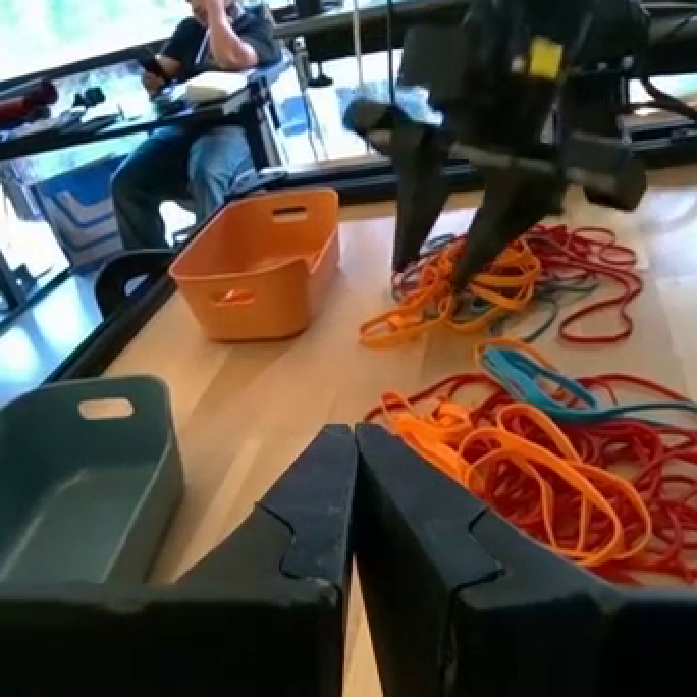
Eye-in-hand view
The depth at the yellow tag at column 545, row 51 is fourteen inches.
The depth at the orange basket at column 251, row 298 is eighteen inches.
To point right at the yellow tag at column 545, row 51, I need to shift five inches to the right and three inches up.
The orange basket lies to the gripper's left.
